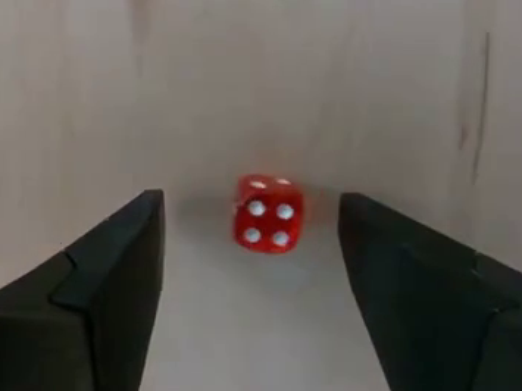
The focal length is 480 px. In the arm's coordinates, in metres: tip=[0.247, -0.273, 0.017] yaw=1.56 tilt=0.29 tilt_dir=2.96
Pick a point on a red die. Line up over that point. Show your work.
Red die: pixel (268, 213)
Where the gripper would land: (250, 219)
Error right in the picture ≈ 0.003 m
Error up in the picture ≈ 0.003 m
Picture right, in the arm's axes = (cos(yaw), sin(yaw)) = (cos(1.56), sin(1.56)) = (0.011, 1.000)
Picture up, in the arm's axes = (-sin(yaw), cos(yaw)) = (-1.000, 0.011)
Move = error right × picture right + error up × picture up = 0.003 × (0.011, 1.000) + 0.003 × (-1.000, 0.011) = (-0.003, 0.003) m
New position = tip + move = (0.247, -0.273) + (-0.003, 0.003) = (0.244, -0.270) m
Length of the move = √((-0.003)² + 0.003²) = 0.004 m
Already lined up (within 0.02 m)? 0.004 < 0.02, so yes
